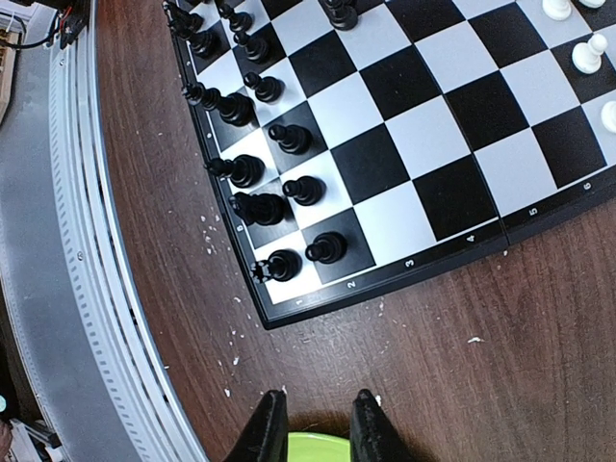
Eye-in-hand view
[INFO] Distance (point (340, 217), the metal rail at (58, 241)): 36.6 cm
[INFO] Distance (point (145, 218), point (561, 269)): 29.2 cm
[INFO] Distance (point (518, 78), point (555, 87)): 2.0 cm
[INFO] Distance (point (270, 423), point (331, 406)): 13.7 cm
